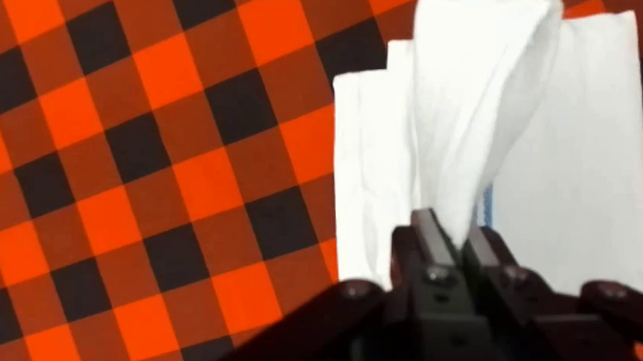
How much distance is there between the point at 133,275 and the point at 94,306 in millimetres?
41

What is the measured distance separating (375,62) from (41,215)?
26.6 centimetres

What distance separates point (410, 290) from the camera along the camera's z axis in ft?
0.405

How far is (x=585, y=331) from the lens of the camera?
0.330 ft

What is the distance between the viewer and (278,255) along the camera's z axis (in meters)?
0.374

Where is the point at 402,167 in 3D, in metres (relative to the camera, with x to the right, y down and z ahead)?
(0.050, -0.008, 0.343)

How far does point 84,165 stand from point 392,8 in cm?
23.9

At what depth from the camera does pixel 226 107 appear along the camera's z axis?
14.68 inches

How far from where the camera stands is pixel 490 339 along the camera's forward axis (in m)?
0.099

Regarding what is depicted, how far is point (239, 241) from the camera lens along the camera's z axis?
14.96 inches

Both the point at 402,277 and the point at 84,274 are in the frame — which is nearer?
the point at 402,277

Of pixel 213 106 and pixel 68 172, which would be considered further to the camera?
pixel 68 172

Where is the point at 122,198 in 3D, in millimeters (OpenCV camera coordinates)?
(-139, 12, 398)

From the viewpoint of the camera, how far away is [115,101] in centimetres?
39.2

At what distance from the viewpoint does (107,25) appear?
38.8 centimetres

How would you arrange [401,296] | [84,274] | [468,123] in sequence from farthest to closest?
[84,274] > [468,123] > [401,296]

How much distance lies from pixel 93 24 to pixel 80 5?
0.051 feet

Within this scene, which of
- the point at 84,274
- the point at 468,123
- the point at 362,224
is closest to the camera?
the point at 468,123

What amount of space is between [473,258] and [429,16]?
73 mm

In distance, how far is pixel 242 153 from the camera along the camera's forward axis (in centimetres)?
37.3

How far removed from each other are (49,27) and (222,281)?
0.215 meters

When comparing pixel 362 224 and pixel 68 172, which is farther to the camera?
pixel 68 172

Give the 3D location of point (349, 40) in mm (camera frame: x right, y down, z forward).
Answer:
(17, -87, 349)
